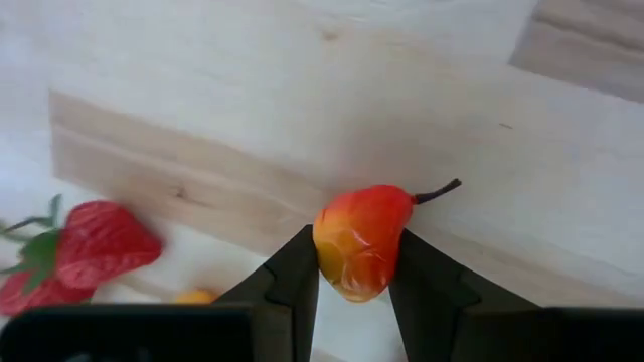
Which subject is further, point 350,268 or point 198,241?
point 198,241

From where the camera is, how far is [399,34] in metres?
0.094

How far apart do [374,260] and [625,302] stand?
8.9 centimetres

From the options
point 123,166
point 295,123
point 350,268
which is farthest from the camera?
point 123,166

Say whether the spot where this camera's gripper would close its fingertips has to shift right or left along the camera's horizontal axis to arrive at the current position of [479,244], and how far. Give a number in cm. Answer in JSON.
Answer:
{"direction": "right", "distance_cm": 4.2}

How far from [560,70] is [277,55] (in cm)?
8.1

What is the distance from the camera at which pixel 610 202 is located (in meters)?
0.097

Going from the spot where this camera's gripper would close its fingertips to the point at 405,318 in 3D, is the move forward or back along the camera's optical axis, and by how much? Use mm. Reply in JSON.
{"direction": "back", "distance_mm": 24}

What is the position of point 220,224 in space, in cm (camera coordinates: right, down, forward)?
(-4.0, 1.6, 13.0)

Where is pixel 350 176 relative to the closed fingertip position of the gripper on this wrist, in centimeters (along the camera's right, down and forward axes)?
(-0.1, -2.1, 0.2)

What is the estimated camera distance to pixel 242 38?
0.341 feet

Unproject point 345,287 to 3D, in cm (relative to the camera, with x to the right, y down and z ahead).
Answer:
(0.6, 2.7, 8.6)

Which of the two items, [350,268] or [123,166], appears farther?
[123,166]

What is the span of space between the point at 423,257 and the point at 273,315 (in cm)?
4.6

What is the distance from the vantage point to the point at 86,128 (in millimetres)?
128

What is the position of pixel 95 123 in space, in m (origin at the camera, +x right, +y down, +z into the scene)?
(-0.088, -0.023, 0.127)

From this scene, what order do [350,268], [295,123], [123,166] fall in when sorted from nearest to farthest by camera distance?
[350,268] < [295,123] < [123,166]

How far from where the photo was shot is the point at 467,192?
0.105 m

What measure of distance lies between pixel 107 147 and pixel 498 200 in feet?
0.475

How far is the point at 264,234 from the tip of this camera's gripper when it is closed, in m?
0.037

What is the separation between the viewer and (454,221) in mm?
109

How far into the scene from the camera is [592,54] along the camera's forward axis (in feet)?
0.282

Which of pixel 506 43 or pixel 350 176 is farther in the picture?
pixel 350 176

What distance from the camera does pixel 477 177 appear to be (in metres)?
0.103

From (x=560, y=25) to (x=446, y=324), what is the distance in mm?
82

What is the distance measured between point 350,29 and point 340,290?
0.245ft

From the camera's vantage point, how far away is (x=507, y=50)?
90 mm
